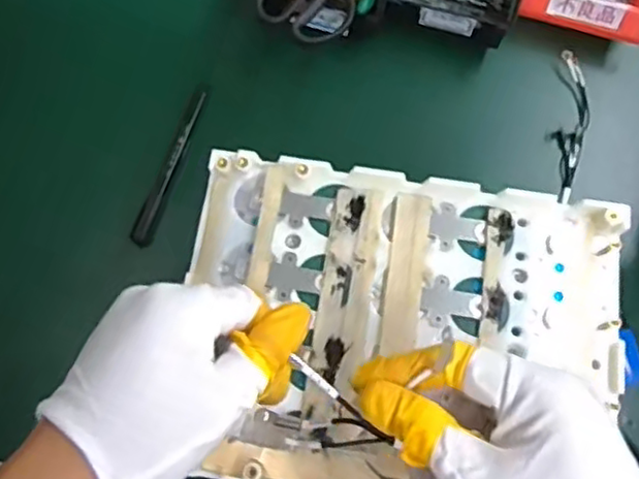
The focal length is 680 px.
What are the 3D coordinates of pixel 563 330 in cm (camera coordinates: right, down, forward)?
(13.1, 4.9, 37.4)

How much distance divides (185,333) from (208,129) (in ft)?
1.004

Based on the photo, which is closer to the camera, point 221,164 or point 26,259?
point 221,164

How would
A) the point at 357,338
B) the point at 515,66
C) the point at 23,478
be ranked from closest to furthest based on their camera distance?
the point at 23,478 < the point at 357,338 < the point at 515,66

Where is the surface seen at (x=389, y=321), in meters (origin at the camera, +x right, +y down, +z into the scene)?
(0.037, 0.044, 0.369)

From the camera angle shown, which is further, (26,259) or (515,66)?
(26,259)

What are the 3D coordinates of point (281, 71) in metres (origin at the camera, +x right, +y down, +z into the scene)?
(-0.034, -0.146, 0.580)

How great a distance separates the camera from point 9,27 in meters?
0.589

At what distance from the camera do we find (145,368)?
28.1 cm

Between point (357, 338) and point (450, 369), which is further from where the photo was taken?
point (357, 338)

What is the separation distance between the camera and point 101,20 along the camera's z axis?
630 mm

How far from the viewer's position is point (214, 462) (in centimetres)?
34.6

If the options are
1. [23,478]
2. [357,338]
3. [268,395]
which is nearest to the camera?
[23,478]

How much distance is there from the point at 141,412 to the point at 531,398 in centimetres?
15.7

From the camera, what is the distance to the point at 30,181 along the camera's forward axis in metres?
0.644

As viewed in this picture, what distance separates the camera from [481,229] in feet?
1.267

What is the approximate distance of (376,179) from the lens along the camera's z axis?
1.269ft

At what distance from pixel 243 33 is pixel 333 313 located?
30.1cm

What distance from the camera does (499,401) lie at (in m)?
0.286

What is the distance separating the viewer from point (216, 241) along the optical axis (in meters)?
0.382

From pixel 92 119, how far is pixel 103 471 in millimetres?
467

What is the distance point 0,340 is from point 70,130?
212 mm

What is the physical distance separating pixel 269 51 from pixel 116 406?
1.246ft
